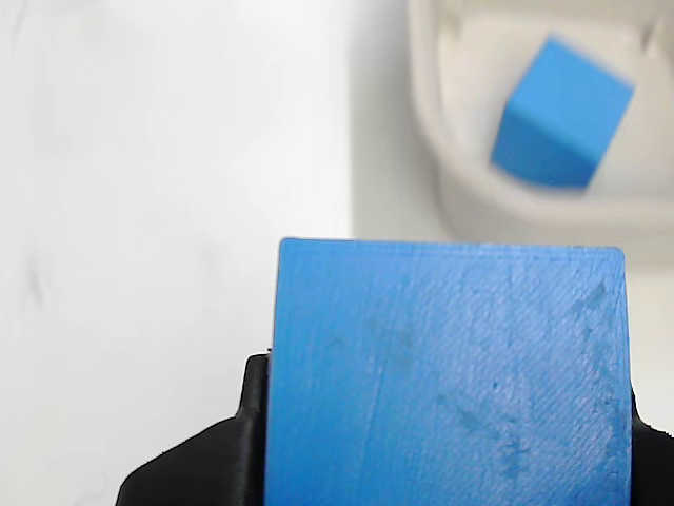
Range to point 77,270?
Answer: 12.9 inches from the camera.
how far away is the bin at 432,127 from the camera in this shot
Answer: Depth: 11.7 inches.
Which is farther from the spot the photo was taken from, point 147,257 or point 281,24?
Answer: Point 281,24, by depth.
